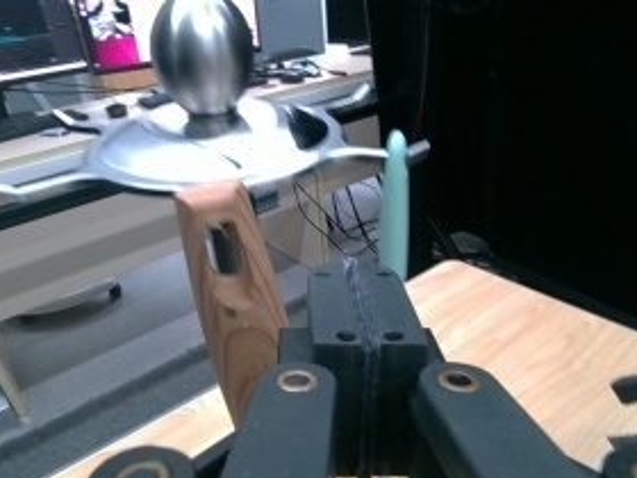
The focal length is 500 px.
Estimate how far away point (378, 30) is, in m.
1.369
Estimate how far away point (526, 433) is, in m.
0.060
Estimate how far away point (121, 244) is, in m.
1.475
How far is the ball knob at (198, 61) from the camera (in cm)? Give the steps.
Actual span ~ 2.9 cm
Endpoints: (153, 61), (253, 61)
Span in pixels = 253 - 153 = 100 px
Depth = focal length * actual span / span in pixels = 500 * 2.9 / 100 = 14.5 cm
